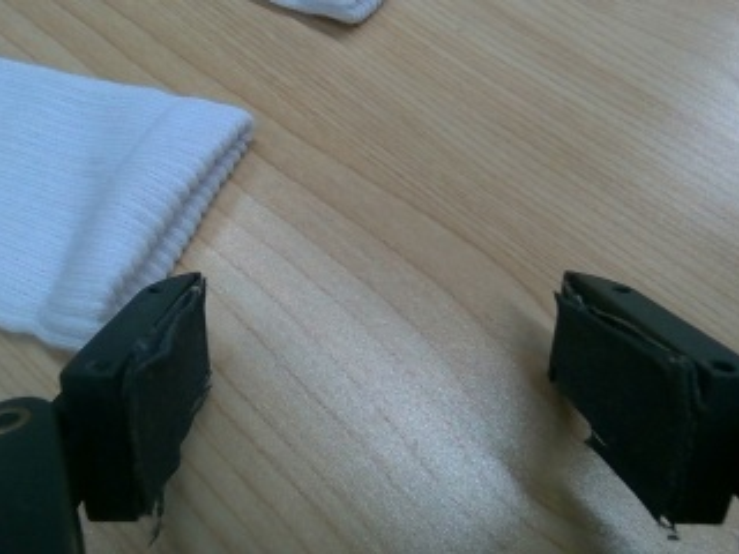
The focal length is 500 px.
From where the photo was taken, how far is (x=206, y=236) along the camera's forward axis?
119mm

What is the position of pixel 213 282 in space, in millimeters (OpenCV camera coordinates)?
(-36, 1, 114)

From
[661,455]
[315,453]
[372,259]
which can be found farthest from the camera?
[372,259]

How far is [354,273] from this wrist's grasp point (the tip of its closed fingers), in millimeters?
10

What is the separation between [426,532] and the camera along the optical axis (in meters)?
0.093

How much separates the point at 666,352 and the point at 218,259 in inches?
3.54

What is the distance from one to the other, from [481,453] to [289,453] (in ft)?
0.123

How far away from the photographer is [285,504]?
3.68 inches

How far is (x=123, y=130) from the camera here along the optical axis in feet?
0.403

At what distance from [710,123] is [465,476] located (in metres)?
0.119

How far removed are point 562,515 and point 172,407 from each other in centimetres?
7.3

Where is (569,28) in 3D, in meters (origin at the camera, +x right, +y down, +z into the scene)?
(0.062, -0.078, 0.160)

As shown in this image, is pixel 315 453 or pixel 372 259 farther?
pixel 372 259

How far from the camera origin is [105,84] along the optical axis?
0.132 meters

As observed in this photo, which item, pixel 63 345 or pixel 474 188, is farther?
pixel 474 188

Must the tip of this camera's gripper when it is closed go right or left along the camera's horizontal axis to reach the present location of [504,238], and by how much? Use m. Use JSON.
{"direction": "right", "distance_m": 0.031}

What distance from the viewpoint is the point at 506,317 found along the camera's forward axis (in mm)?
113

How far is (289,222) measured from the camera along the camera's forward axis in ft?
0.401

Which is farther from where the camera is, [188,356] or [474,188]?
[474,188]

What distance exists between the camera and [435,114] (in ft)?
0.461

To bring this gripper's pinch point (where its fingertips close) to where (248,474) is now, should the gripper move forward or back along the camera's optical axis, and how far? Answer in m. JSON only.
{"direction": "back", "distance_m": 0.017}

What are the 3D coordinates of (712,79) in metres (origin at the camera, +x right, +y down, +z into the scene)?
(0.099, -0.057, 0.152)

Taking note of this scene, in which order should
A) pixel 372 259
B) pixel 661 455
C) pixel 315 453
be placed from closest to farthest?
pixel 661 455 < pixel 315 453 < pixel 372 259

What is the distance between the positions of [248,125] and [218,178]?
16 mm

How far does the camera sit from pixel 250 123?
127 mm

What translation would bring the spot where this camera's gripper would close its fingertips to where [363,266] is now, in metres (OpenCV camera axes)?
(-0.003, -0.009, 0.005)

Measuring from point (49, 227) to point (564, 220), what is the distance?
0.124 m
